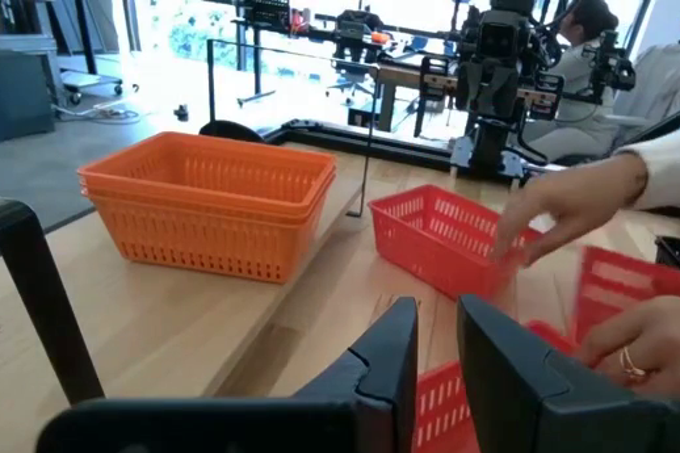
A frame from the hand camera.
Input: Alignment to the red basket at (446, 451), two components please: lateral and vertical.
Output: 0.9 inches to the right and 6.7 inches down
